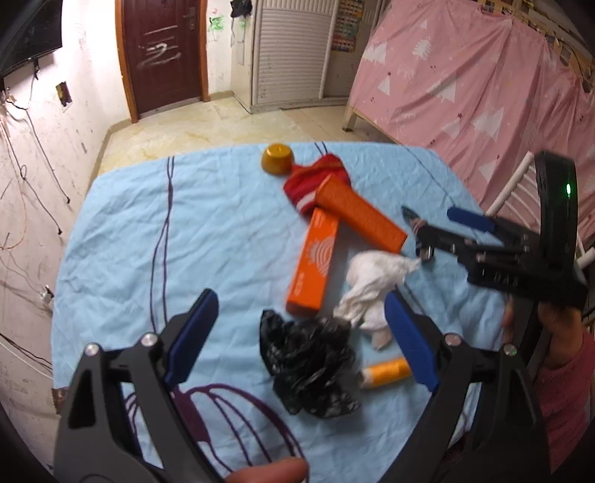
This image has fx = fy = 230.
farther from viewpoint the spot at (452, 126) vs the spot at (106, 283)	the spot at (452, 126)
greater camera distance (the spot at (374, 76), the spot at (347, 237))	the spot at (374, 76)
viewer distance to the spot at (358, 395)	13.2 cm
